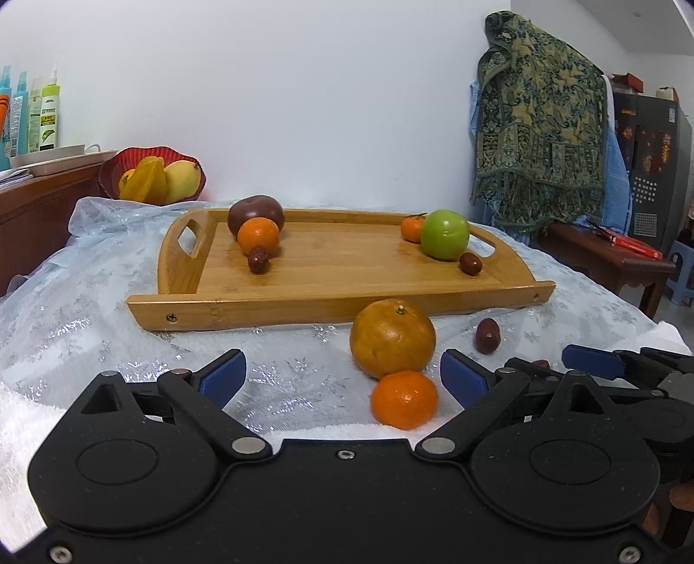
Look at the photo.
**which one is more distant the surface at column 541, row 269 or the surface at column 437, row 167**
The surface at column 437, row 167.

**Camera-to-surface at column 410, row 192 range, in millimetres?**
~847 millimetres.

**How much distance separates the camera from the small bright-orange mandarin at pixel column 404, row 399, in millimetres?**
~155 millimetres.

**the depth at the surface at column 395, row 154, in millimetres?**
~793 millimetres.

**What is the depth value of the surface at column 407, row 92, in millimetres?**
~732 millimetres.

